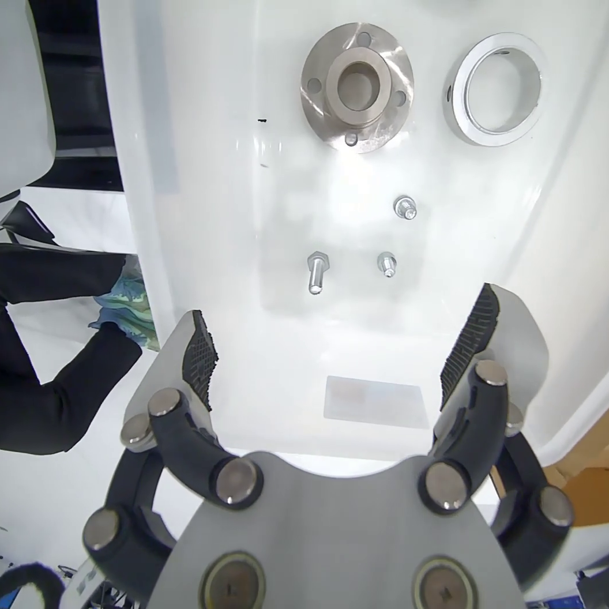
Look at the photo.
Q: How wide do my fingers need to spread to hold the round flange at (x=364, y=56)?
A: 6 cm
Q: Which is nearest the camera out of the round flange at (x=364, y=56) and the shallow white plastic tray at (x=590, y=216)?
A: The round flange
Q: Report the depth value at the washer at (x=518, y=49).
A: 12 cm
